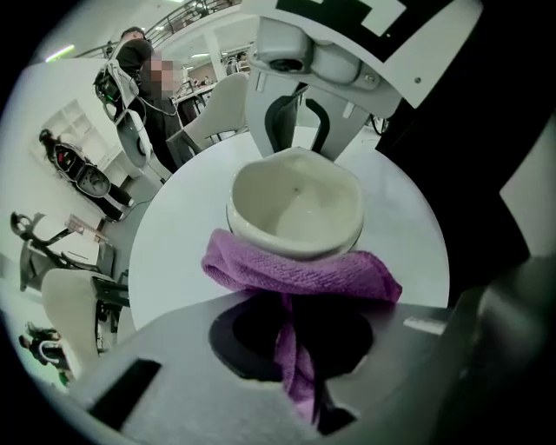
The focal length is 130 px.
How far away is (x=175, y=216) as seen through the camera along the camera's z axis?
0.578 ft

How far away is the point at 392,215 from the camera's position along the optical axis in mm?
142

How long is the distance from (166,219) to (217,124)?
648 mm

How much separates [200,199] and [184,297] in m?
0.14

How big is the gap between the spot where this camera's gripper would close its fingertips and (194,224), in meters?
0.16

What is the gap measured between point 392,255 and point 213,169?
0.981 ft

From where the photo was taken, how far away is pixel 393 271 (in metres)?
0.11

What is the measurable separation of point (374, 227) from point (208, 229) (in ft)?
0.70

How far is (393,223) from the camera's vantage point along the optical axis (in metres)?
0.14

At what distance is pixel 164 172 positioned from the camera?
1493mm

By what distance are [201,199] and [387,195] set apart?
27.6cm

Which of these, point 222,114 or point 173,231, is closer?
point 173,231

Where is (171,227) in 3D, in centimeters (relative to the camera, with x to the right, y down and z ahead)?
(-17.4, 1.2, 16.8)

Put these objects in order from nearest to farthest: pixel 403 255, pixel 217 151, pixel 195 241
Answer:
pixel 403 255 < pixel 195 241 < pixel 217 151

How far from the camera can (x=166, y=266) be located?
14.2cm

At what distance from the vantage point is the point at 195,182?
0.20m

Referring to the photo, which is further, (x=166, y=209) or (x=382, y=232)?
(x=166, y=209)

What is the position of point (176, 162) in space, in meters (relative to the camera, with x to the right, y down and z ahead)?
(-0.579, -0.307, 0.565)

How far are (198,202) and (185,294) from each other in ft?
0.44

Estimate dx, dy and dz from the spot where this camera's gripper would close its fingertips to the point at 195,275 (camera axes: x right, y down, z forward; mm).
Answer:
(-118, 16, 28)

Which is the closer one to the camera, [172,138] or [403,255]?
[403,255]

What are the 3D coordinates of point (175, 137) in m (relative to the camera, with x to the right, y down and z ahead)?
(-0.548, -0.413, 0.487)

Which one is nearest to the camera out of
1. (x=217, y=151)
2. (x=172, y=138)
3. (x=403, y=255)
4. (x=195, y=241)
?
(x=403, y=255)

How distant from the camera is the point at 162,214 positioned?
179 millimetres

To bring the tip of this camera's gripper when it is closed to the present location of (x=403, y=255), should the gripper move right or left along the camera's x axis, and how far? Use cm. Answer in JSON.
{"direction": "right", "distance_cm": 13.3}

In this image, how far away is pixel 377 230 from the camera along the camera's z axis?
0.14 m
